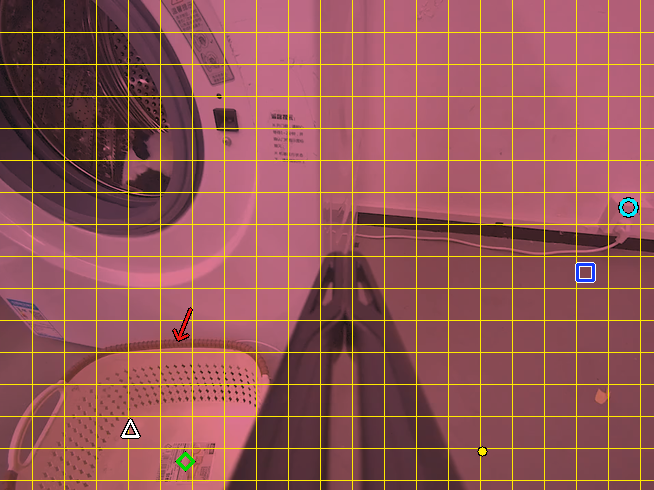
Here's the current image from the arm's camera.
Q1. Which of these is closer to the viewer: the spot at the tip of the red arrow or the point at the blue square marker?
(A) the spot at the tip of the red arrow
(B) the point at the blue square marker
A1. A

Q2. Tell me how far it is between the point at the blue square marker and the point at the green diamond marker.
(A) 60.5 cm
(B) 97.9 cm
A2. B

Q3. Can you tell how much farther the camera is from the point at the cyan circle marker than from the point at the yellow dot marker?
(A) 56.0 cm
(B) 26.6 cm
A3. B

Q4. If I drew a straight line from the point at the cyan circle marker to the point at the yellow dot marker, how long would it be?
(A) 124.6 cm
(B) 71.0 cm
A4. B

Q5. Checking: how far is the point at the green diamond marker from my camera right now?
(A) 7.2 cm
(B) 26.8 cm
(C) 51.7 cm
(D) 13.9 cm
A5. C

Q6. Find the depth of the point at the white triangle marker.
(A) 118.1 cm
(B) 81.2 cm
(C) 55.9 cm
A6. C

